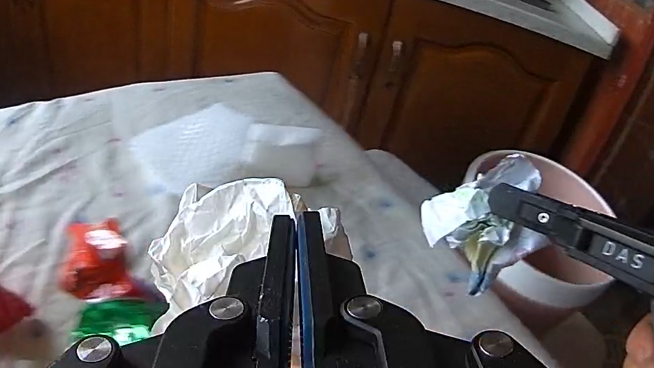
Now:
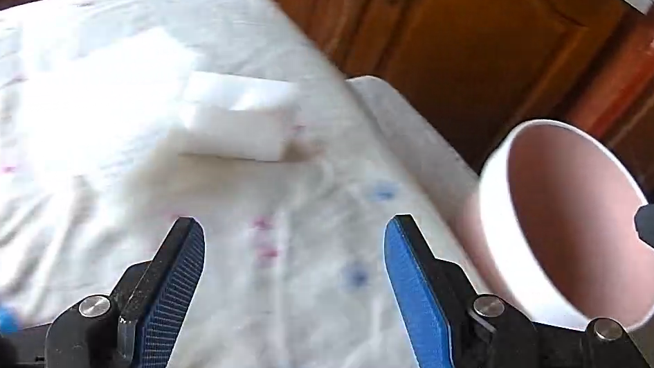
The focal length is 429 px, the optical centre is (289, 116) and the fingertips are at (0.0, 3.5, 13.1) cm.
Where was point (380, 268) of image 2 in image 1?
[385, 248]
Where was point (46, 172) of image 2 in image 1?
[148, 196]
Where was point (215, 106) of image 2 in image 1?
[268, 143]
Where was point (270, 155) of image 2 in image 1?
[302, 182]
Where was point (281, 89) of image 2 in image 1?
[312, 132]
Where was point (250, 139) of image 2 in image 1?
[290, 168]
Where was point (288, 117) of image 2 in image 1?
[314, 154]
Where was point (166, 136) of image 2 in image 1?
[235, 167]
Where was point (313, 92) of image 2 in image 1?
[329, 144]
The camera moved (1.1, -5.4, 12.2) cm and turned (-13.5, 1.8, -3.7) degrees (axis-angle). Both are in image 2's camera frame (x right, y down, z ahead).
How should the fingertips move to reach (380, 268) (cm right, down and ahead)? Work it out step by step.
Same point in image 1: (385, 248)
Lens distortion: small
Corrected for the turn = (385, 248) rotated by (13.5, -1.8, 3.7) degrees = (362, 148)
Disparity in y = 148 - 268 = -120 px
Pixels from centre = 148 - 116 = 32 px
Depth = (focal length * move down - pixels from centre * move ahead) / disparity = (429 * (-5.4) - 32 * 12.2) / (-120) = (-2316.6 - 390.4) / (-120) = -2707 / (-120) = 22.6 cm
Right of the camera ~ 5.1 cm
Down from the camera ~ 8.5 cm
From the fingertips = (right, down, depth) - fingertips = (5.1, 8.5, 22.6) - (0.0, 3.5, 13.1) = (5.1, 5.0, 9.5) cm
If I closed now, would that point be between the fingertips? no
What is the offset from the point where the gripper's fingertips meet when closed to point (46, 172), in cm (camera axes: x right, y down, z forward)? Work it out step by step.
Same point in image 1: (148, 196)
Lens distortion: too large to triangulate
Depth by eye ~ 21.7 cm
Right of the camera ~ -14.0 cm
Down from the camera ~ 3.2 cm
From the fingertips = (right, down, depth) - fingertips = (-14.0, 3.2, 21.7) - (0.0, 3.5, 13.1) = (-14.0, -0.3, 8.6) cm
If I closed now, would that point be between the fingertips? no
